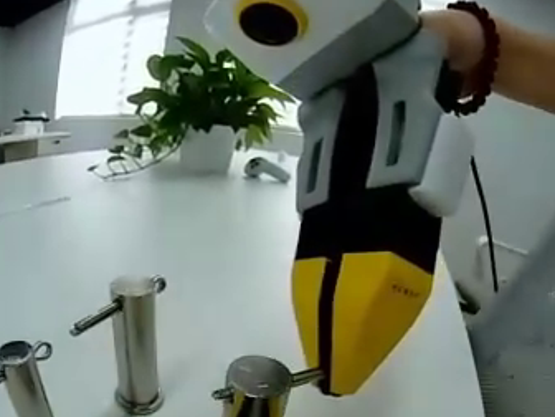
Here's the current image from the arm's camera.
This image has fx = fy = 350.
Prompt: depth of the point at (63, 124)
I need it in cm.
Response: Estimated at 339.8 centimeters.

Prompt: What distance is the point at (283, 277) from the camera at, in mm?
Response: Around 321 millimeters.

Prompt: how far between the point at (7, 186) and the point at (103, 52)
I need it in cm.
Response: Approximately 332.2 centimeters.

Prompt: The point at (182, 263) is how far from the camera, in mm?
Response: Somewhere near 312 millimeters.

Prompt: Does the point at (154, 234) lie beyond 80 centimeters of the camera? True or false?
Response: False

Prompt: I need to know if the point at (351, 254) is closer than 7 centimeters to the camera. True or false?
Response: False

